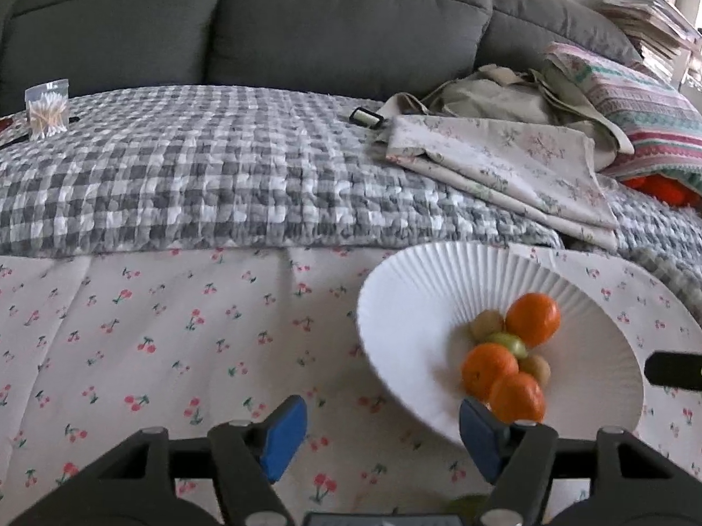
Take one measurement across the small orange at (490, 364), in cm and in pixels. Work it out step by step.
Actual span ≈ 3.7 cm
Edges: (465, 389), (507, 349)
Apparent span = √((507 − 465)² + (389 − 349)²) = 58 px
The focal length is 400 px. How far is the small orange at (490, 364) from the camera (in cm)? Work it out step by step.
Distance = focal length × actual span / apparent span = 400 × 3.7 / 58 = 25.5 cm
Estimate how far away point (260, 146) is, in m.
0.377
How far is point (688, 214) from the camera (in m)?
0.600
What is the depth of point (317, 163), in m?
0.386
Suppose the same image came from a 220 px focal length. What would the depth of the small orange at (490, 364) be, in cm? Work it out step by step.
Distance = focal length × actual span / apparent span = 220 × 3.7 / 58 = 14.0 cm
